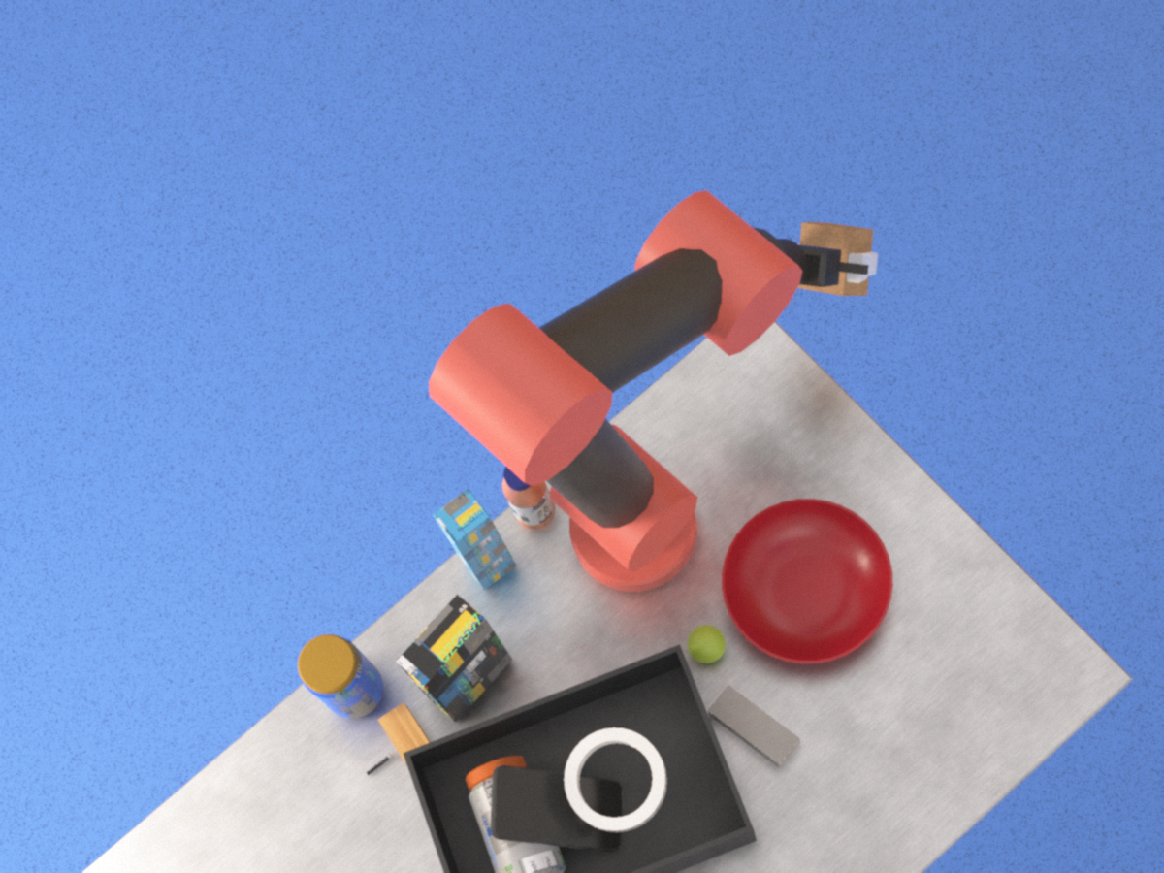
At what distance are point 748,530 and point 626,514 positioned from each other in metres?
0.207

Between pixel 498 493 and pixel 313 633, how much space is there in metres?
0.336

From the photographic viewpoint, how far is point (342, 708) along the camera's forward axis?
7.083 feet

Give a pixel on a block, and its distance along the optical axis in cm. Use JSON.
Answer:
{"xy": [403, 729], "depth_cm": 218.0}

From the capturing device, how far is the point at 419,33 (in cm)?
334.6

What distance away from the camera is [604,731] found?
209.9 cm

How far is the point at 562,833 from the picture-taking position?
2096 mm

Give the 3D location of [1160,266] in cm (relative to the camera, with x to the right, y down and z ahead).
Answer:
(84.6, -24.9, 307.6)

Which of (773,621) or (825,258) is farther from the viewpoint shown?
(773,621)

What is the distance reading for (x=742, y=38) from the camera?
10.748 feet

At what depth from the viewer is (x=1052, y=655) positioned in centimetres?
215.0

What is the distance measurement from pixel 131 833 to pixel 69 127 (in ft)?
4.977

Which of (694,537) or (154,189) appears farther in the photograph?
(154,189)

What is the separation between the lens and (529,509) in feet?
7.190

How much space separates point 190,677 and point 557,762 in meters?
1.029

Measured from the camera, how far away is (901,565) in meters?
2.199

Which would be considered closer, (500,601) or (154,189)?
(500,601)

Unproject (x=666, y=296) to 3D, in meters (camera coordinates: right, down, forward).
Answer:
(0.072, -0.119, 1.786)
